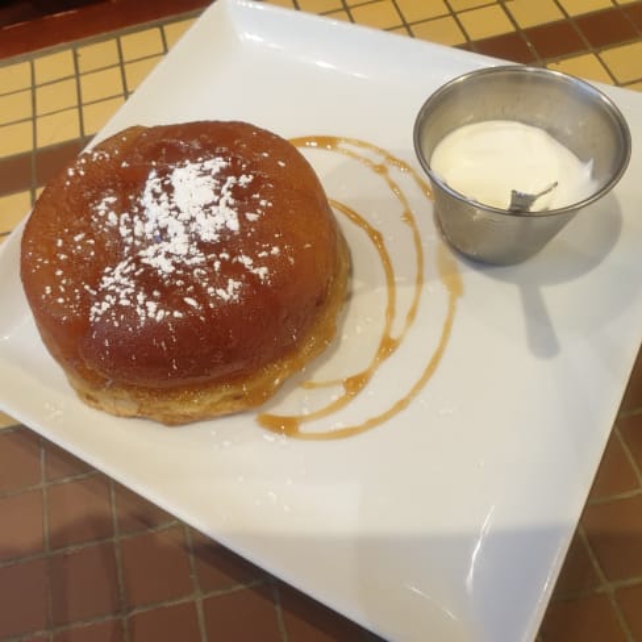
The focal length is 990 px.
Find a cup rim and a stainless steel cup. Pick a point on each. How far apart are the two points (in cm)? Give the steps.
Cup rim: at (540, 73), depth ≈ 30.6 cm
Stainless steel cup: at (528, 108), depth ≈ 31.2 cm
Gap in the image plane ≈ 1.0 cm
Depth gap = 31.2 − 30.6 = 0.6 cm
Distance = √(gap in the image plane² + depth gap²) = √(1.0² + 0.6²) = 1.2 cm
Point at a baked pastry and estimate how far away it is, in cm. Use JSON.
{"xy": [184, 269], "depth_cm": 27.6}
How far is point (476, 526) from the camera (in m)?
0.267
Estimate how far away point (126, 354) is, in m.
0.273
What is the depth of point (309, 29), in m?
0.360
